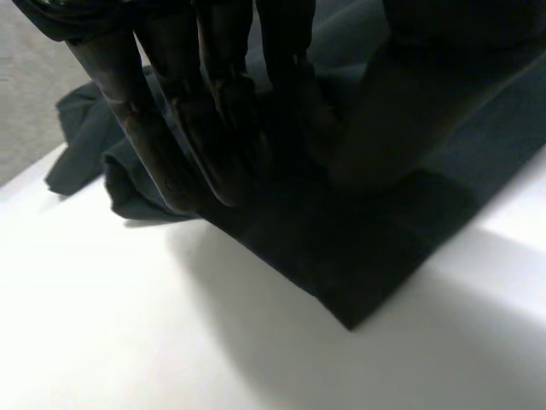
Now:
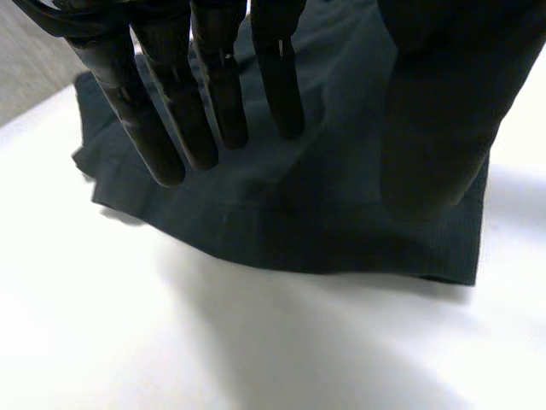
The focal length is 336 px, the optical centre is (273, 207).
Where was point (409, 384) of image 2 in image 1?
out of view
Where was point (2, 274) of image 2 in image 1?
[89, 293]
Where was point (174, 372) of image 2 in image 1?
out of view
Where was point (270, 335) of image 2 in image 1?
out of view
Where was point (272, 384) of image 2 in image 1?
out of view
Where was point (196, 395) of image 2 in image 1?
out of view
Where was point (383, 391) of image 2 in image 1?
out of view
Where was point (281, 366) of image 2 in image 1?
out of view
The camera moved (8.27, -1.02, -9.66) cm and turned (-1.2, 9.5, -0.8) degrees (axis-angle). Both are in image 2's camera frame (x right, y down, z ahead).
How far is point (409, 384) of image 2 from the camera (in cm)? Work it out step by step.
Match in image 1: out of view, so can't triangulate
Depth ≈ 14.8 cm
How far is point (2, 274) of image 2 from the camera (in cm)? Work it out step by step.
Match in image 1: (89, 293)
Lens distortion: small
Corrected for the turn = (89, 293) rotated by (1.2, -9.5, 0.8) degrees = (9, 292)
Parallax in y = 292 - 274 = 18 px
Pixels from centre = 292 - 207 = 85 px
Depth = (focal length · move down - pixels from centre · move ahead) / parallax = (336 · (-1.02) - 85 · (-9.66)) / 18 = (-342.72 - (-821.1)) / 18 = 478.38 / 18 = 26.6 cm
